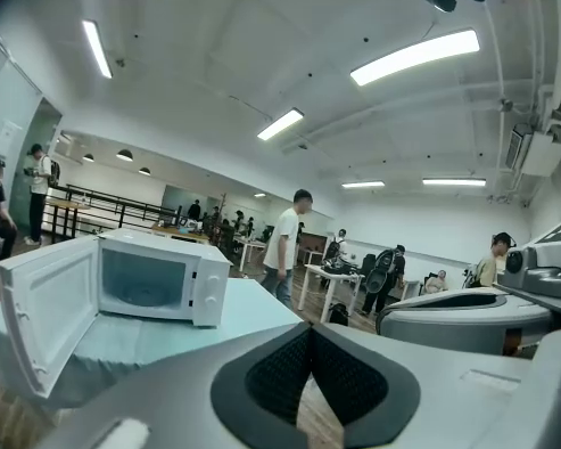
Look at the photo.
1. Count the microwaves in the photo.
There is one microwave.
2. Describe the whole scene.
A gripper with black fingers is in the foreground, and to its left a white microwave stands with its door open on a table with a pale blue cover. Behind it, several people stand or walk among white tables, some of them wearing backpacks. The room has white walls, a wood-look floor and bright rectangular ceiling lights.
3. From the microwave at [162, 280], how far is the spot at pixel [306, 283]?
2.20 m.
4. Straight-line distance, the spot at pixel [458, 198] to the pale blue table at [187, 343]?
5.51 m.
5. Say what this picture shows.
A wide-angle view over a dark-tipped gripper shows an open white microwave on a pale blue-covered table in a large room with several people.
6. How far away from the viewer does the microwave at [162, 280] sit?
0.64 m.
